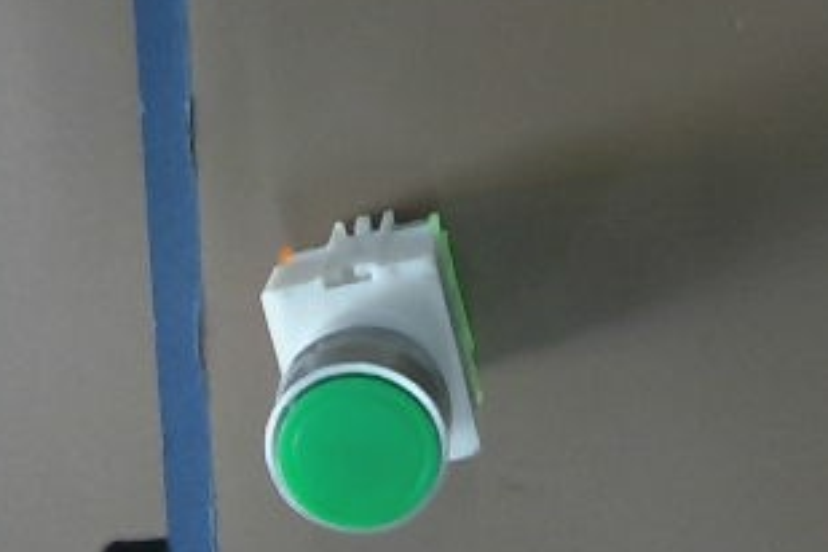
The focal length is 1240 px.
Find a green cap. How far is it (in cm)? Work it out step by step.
Location: (357, 440)
Edges: (274, 451), (440, 451)
Size in pixels = 440 − 274 = 166 px
Actual size ≈ 2.4 cm
Distance from the camera = focal length × actual size / size in pixels = 1240 × 2.4 / 166 = 17.9 cm
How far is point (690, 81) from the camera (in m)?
0.228
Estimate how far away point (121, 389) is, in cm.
24.1
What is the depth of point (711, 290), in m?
0.236
